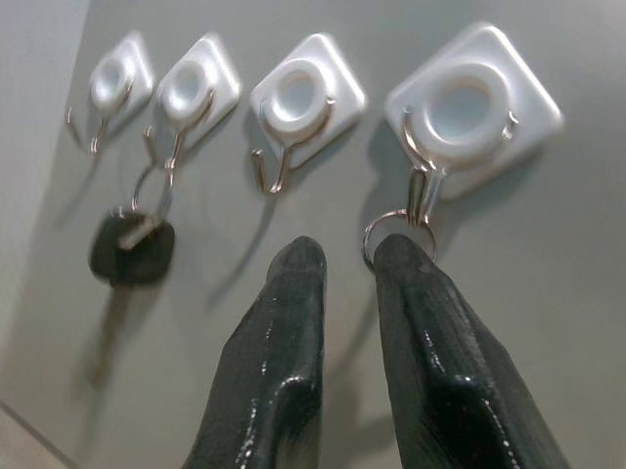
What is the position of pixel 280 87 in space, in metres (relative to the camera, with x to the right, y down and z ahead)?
(-0.013, -0.056, 0.155)

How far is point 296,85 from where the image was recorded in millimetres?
150

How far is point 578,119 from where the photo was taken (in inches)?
4.24

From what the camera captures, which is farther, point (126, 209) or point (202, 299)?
point (126, 209)

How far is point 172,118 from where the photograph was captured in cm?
18.6

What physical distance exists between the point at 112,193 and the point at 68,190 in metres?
0.043

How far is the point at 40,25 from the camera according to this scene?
0.856ft

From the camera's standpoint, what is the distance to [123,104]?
204mm

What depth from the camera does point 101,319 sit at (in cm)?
20.7

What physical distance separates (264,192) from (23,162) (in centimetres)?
19.9

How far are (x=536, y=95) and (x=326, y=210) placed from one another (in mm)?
75

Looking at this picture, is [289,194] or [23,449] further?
[23,449]

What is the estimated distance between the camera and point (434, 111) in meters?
0.124

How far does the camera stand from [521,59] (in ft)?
0.375

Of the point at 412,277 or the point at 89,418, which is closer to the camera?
the point at 412,277

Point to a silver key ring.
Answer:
(368, 235)

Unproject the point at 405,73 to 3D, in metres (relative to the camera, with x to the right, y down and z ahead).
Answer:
(0.031, -0.053, 0.133)

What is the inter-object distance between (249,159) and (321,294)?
0.339ft
